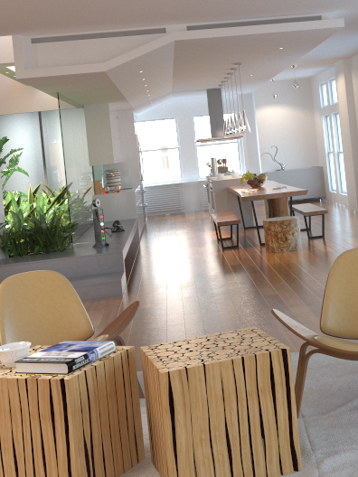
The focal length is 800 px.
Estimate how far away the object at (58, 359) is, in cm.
348.4
